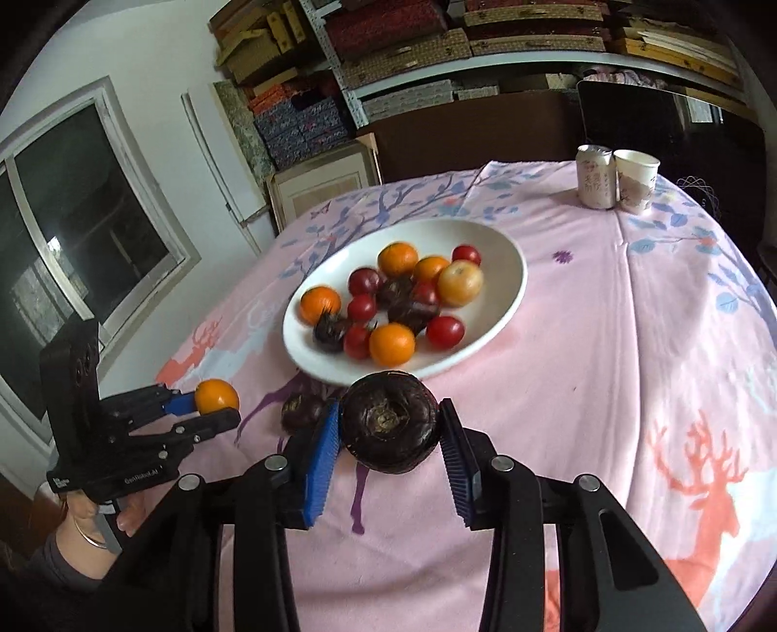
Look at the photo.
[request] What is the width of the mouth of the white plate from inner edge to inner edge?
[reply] 246 millimetres
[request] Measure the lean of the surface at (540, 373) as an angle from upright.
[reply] 90 degrees
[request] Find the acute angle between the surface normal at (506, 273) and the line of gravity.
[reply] 39 degrees
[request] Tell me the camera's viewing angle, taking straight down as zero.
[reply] 52 degrees
